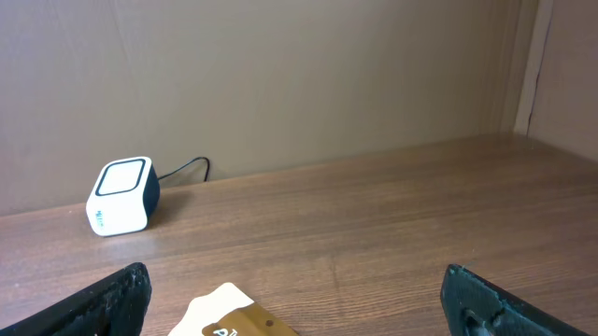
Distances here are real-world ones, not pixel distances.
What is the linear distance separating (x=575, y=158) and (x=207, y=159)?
67.8 cm

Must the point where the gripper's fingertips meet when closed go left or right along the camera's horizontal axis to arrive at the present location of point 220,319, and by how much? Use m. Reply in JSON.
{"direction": "left", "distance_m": 0.070}

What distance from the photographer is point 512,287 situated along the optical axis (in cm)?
30.2

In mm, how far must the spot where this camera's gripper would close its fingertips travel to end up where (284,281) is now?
275

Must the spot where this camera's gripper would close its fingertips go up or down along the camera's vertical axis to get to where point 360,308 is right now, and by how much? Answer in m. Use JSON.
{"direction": "down", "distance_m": 0.108}

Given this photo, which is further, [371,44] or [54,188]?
[54,188]

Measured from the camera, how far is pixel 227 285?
0.332m

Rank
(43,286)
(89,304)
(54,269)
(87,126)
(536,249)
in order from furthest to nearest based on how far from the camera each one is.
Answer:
(87,126), (54,269), (43,286), (536,249), (89,304)

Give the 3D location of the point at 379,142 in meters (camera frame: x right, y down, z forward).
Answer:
(0.181, -0.053, 0.655)

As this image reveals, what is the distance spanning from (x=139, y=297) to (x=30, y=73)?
649 millimetres

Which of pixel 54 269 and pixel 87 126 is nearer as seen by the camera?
pixel 54 269

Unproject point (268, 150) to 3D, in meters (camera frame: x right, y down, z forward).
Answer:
(-0.058, -0.034, 0.636)

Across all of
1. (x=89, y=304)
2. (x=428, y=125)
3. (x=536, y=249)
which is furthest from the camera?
(x=428, y=125)

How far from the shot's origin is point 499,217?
402 millimetres

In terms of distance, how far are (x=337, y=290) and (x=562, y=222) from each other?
30.3 cm

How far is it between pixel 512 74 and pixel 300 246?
0.581m

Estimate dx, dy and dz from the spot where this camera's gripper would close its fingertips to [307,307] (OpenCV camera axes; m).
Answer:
(0.012, 0.111, 0.218)

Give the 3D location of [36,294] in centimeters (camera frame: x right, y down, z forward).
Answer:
(-33.3, 16.4, 38.6)

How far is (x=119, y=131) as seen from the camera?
1.930ft

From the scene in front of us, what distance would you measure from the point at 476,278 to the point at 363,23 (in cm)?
56.8

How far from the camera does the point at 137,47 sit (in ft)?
1.755

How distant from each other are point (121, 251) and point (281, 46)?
0.435 meters

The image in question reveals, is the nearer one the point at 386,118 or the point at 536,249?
the point at 536,249

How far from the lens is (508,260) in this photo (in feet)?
1.095

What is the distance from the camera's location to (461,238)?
37.6 centimetres

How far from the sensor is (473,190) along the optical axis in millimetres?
469

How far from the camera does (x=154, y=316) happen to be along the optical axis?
0.328 m
